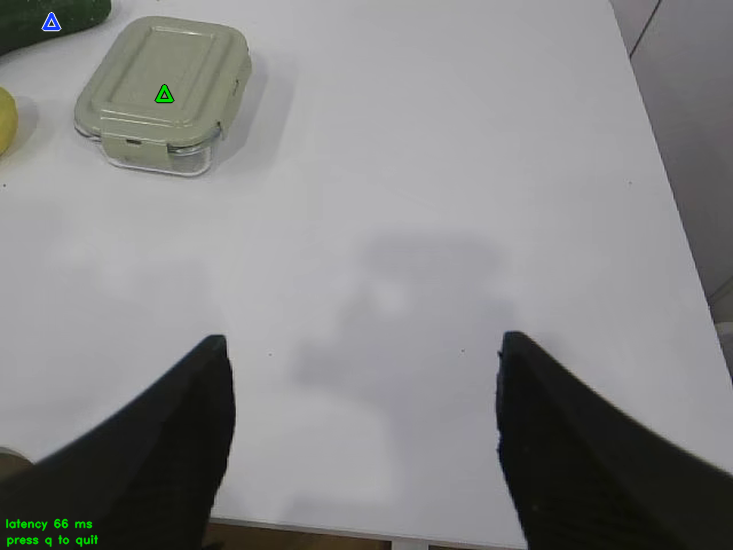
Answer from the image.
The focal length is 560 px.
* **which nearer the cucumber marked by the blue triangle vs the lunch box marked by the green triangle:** The lunch box.
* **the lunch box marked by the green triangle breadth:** 107 millimeters.
